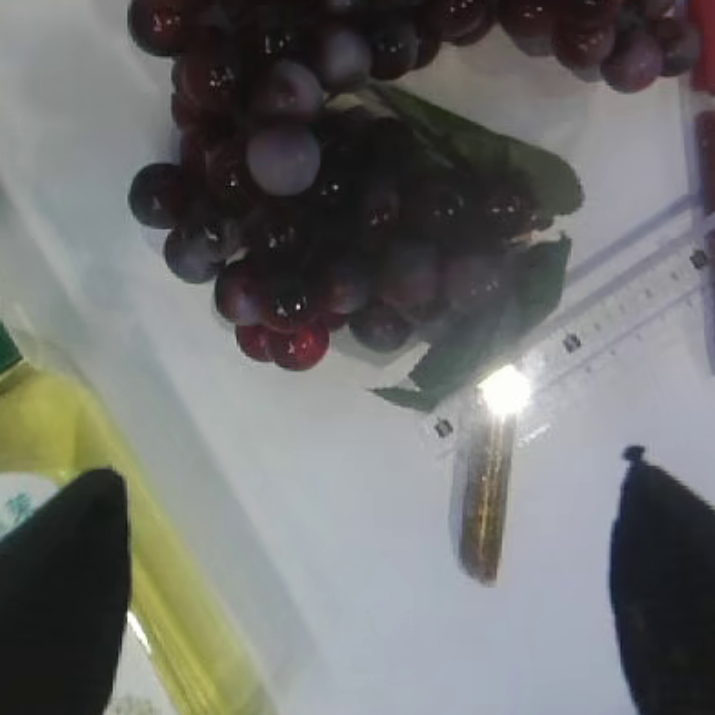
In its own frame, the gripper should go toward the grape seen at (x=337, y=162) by 0.8cm to the left and 2.1cm up.
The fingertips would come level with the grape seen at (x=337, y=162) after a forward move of 13.1cm.
